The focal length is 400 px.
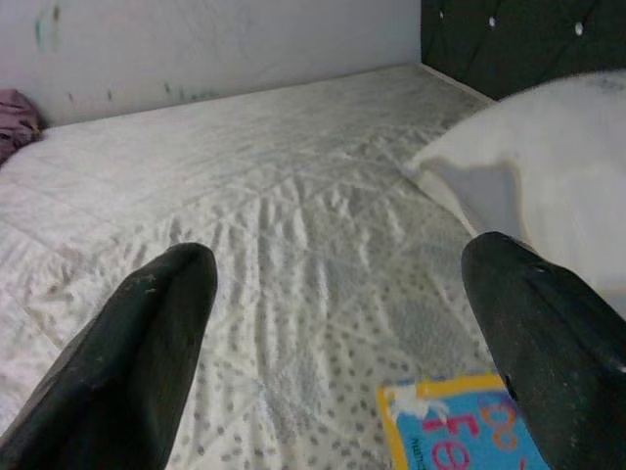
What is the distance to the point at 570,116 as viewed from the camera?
0.430m

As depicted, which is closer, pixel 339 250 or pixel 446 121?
pixel 339 250

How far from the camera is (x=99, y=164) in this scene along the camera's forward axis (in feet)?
3.104

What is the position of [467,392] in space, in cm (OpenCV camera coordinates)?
(13.6, 14.0, 35.6)

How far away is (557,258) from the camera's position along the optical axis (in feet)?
1.163

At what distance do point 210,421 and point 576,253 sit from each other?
35.6 centimetres

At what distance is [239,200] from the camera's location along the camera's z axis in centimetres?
70.5

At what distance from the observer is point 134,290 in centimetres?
7.1

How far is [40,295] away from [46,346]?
0.387 feet

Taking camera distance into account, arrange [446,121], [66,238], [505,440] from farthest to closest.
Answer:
[446,121] > [66,238] > [505,440]

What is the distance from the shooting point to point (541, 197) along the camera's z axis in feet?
1.275

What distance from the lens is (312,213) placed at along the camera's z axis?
636mm

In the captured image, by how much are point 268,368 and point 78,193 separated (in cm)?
65.7

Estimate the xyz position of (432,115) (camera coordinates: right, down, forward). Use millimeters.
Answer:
(269, -277, 911)

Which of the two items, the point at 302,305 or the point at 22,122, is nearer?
the point at 302,305

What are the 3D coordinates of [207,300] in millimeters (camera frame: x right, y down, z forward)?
(-27, 16, 101)

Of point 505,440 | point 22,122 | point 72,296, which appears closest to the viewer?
point 505,440

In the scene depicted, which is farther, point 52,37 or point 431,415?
point 52,37

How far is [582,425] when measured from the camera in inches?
2.45

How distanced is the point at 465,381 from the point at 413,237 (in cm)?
23.0

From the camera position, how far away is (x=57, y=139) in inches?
46.42

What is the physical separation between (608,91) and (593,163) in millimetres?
135

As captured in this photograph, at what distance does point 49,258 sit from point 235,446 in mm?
488
